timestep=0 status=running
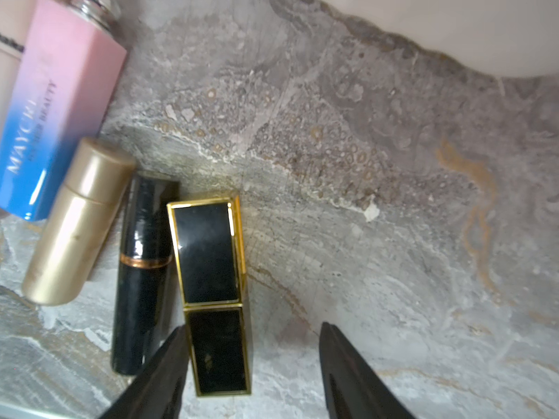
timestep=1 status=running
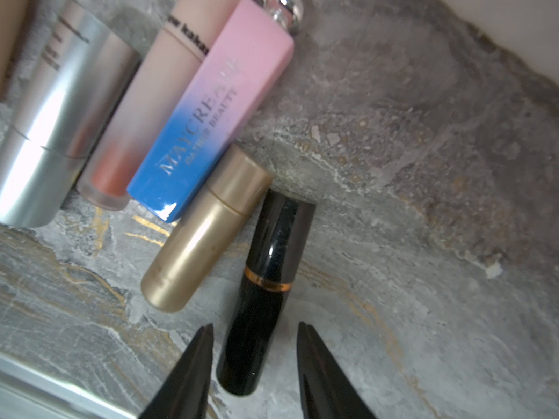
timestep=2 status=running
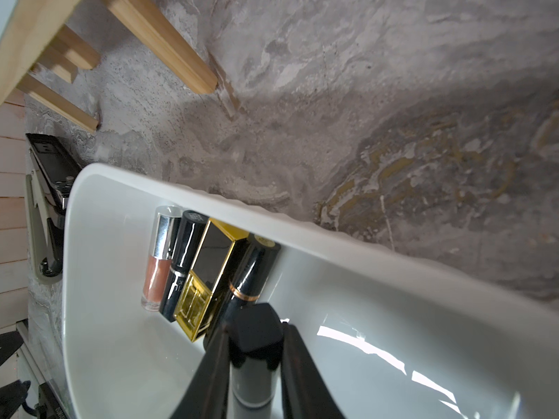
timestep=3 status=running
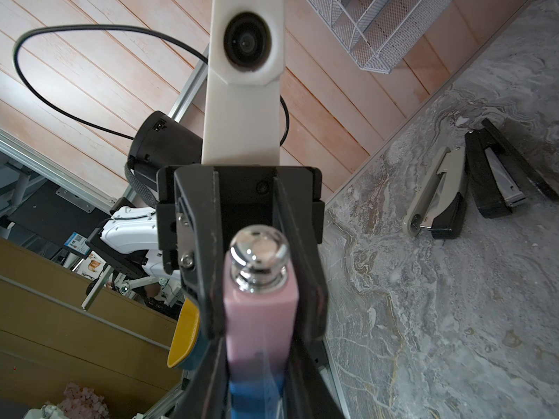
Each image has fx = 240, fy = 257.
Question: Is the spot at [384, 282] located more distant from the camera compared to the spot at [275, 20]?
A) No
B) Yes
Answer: B

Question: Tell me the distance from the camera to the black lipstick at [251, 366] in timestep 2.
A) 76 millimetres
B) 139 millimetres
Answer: A

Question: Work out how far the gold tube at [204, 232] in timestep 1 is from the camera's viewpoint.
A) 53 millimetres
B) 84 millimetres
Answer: B

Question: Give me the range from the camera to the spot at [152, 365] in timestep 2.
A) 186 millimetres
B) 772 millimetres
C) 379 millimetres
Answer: A

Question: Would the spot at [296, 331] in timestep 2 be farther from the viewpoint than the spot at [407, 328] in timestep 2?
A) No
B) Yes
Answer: A

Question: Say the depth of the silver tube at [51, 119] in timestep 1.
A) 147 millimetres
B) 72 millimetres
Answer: B

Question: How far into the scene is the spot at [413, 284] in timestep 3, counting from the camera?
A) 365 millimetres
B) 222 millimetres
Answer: A

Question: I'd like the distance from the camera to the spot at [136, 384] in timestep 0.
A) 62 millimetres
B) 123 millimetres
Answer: A

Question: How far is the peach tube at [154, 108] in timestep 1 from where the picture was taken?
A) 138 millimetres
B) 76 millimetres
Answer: B

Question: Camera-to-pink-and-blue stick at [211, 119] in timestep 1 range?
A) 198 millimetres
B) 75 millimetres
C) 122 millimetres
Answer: B

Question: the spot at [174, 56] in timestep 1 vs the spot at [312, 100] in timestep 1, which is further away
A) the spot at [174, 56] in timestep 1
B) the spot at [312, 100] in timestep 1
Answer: B

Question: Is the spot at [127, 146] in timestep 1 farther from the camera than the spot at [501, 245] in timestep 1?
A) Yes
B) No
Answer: B

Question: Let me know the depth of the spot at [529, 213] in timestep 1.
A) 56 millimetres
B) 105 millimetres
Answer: B

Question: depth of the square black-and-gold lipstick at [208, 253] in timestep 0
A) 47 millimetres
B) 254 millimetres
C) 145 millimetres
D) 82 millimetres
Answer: D

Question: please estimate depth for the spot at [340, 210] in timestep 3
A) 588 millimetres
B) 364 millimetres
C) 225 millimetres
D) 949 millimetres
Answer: A

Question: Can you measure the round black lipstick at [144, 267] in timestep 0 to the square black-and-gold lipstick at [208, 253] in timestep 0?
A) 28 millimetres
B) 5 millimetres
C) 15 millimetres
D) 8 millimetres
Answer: A

